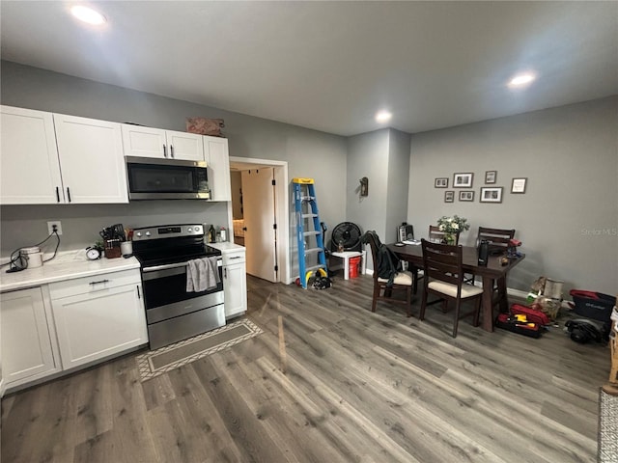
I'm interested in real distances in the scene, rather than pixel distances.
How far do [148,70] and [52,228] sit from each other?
1722 mm

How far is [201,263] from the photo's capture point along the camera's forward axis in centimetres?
263

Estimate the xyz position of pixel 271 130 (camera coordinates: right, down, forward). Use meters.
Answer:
(-0.57, -1.55, 3.87)

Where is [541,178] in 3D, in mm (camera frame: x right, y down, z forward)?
(3250, -737, 3521)

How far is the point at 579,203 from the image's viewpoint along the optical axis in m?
3.27

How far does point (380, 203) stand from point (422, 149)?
4.29ft

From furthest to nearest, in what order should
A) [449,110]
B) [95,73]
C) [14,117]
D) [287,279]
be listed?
1. [287,279]
2. [449,110]
3. [95,73]
4. [14,117]

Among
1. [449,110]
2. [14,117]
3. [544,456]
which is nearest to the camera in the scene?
[544,456]

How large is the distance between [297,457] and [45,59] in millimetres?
3548

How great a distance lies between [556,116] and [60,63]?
553 centimetres

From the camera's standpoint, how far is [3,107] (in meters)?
1.90

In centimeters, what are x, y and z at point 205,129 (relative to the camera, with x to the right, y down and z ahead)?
(-120, -117, 290)

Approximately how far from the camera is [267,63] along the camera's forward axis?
218 cm

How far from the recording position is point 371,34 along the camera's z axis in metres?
1.80

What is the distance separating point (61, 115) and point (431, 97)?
370 cm

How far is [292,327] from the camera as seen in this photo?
2.95 m

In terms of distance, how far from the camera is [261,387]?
204cm

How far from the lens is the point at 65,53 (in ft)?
6.59

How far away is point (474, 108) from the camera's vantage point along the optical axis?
132 inches

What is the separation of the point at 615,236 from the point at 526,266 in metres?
0.95

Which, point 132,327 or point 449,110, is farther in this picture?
point 449,110

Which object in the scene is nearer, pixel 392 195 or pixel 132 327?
pixel 132 327

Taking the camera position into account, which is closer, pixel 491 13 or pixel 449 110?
pixel 491 13
